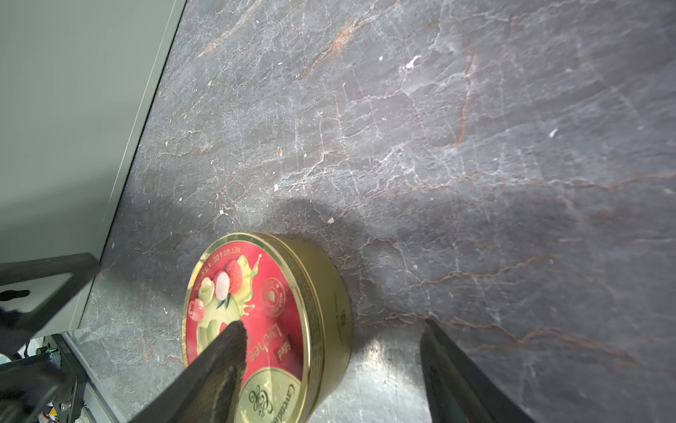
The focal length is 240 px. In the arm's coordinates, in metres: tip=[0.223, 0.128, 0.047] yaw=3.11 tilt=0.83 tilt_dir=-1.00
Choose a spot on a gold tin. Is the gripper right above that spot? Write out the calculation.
Gold tin: at (294, 272)
Spot straight below the gripper: (367, 314)
Gap right in the picture ~ -0.020 m
Gap up in the picture ~ 0.023 m
Picture right, in the arm's axes = (cos(yaw), sin(yaw)) = (cos(3.11), sin(3.11)) = (-1.000, 0.032)
Picture up, in the arm's axes = (-sin(yaw), cos(yaw)) = (-0.032, -1.000)
Move = gap right * picture right + gap up * picture up = -0.020 * (-1.000, 0.032) + 0.023 * (-0.032, -1.000) = (0.019, -0.024) m
New position = tip + move = (0.223, 0.128) + (0.019, -0.024) = (0.242, 0.104) m
Length of the move = sqrt(0.019**2 + (-0.024)**2) = 0.031 m
Lined up (within 0.02 m)? 0.031 >= 0.02, so no
